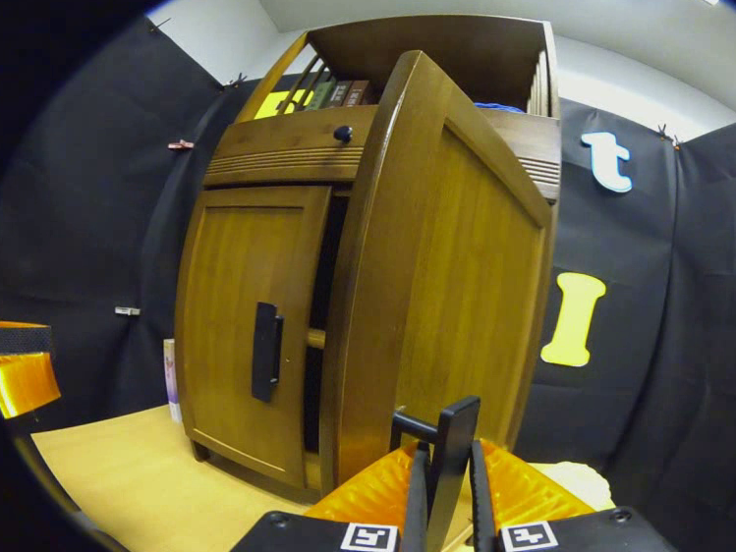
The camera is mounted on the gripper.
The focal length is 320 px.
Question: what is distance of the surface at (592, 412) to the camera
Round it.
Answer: Depth: 77 centimeters.

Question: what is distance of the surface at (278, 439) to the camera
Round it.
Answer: Depth: 41 centimeters.

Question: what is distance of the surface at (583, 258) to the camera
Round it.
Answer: Depth: 80 centimeters.

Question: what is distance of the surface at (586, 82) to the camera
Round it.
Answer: Depth: 94 centimeters.

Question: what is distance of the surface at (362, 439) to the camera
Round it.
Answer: Depth: 13 centimeters.

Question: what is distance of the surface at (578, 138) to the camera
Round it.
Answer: Depth: 83 centimeters.

